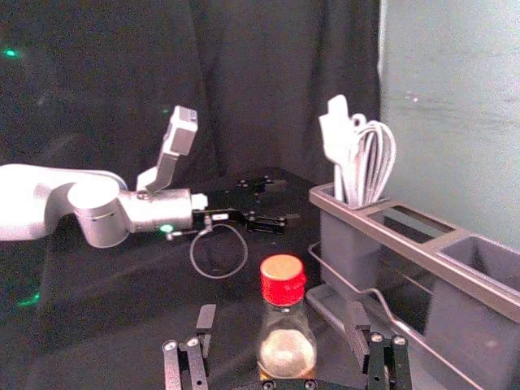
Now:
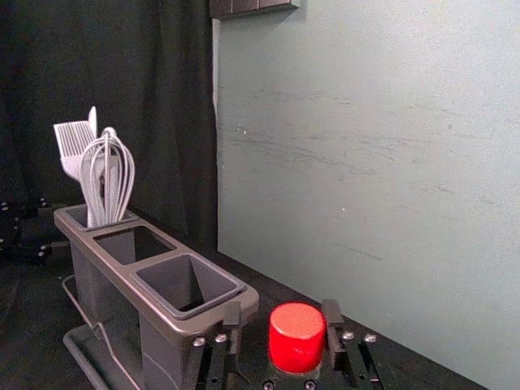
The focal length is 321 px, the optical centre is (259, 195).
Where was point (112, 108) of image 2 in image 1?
[284, 88]
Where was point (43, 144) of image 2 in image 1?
[229, 126]
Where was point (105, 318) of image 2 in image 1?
[356, 284]
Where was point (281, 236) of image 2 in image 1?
[456, 209]
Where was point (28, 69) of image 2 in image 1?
[220, 61]
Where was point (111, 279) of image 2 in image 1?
[409, 254]
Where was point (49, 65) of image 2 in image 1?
[235, 55]
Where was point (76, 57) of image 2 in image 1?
[256, 43]
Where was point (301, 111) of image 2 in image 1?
[497, 70]
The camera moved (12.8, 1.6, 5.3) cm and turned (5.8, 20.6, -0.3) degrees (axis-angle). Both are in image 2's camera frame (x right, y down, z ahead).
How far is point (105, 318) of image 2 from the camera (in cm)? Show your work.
Same point in image 1: (356, 284)
Lens distortion: small
With the camera's turn undone = (356, 284) rotated by (-5.8, -20.6, 0.3) degrees = (238, 316)
Shift in x = 238 − 105 = 133 px
Pixels from centre = 238 − 259 = -21 px
Depth = (focal length × move right − pixels from centre × move ahead) / shift = (321 × 12.8 − (-21) × 5.3) / 133 = (4108.8 − (-111.3)) / 133 = 4220.1 / 133 = 31.7 cm
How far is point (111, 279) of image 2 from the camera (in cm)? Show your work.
Same point in image 1: (409, 254)
Lens distortion: small
With the camera's turn undone = (409, 254) rotated by (-5.8, -20.6, 0.3) degrees = (285, 282)
Shift in x = 285 − 111 = 174 px
Pixels from centre = 285 − 259 = 26 px
Depth = (focal length × move right − pixels from centre × move ahead) / shift = (321 × 12.8 − 26 × 5.3) / 174 = (4108.8 − 137.8) / 174 = 3971 / 174 = 22.8 cm
